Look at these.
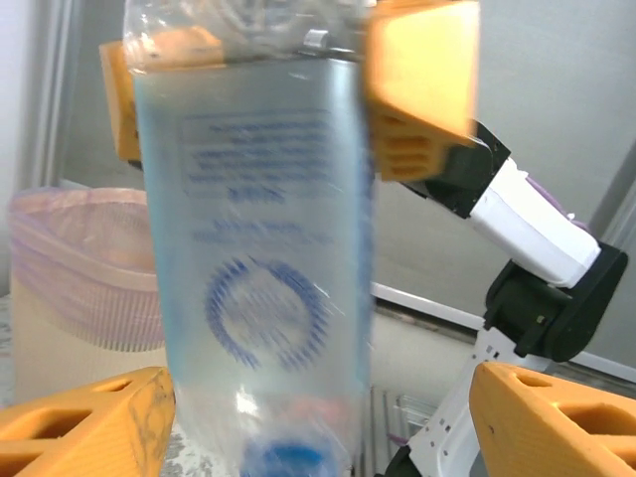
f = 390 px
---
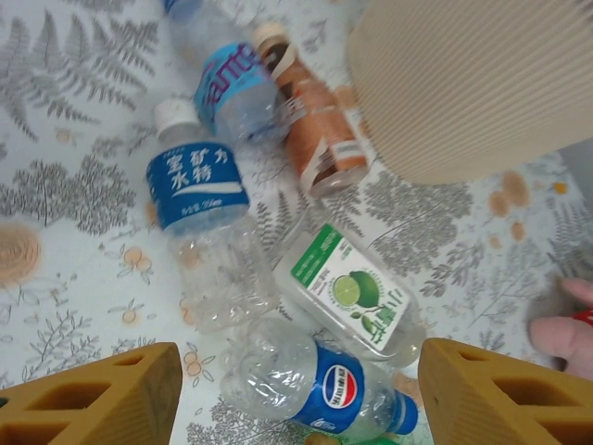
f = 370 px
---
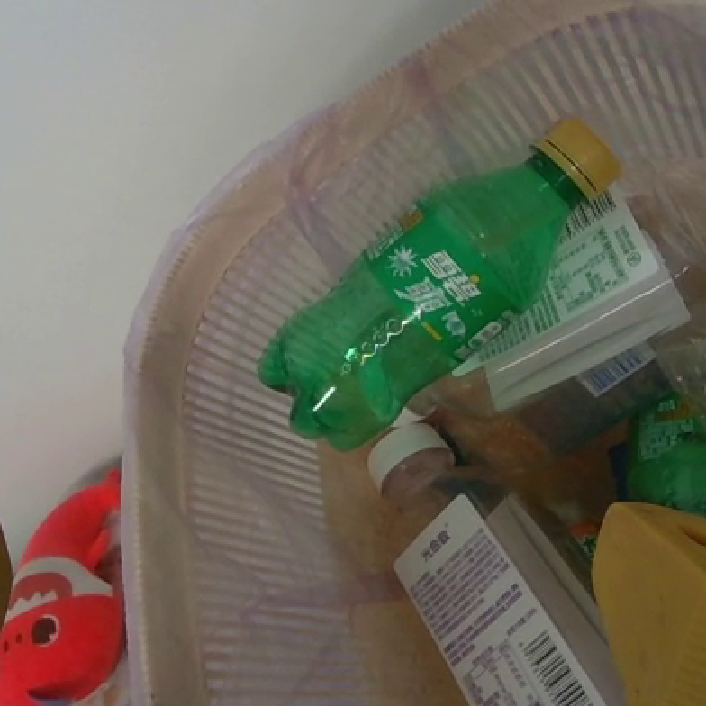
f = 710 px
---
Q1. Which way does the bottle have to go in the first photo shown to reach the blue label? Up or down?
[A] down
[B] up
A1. A

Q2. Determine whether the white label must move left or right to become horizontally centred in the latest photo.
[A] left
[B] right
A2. A

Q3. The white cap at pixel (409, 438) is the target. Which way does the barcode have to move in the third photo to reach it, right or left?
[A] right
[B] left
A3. B

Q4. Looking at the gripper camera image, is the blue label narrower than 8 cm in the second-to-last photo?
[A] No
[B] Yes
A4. B

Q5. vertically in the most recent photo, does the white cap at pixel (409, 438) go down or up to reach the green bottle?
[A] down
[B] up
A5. B

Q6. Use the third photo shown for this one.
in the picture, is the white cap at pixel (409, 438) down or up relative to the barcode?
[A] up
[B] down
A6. A

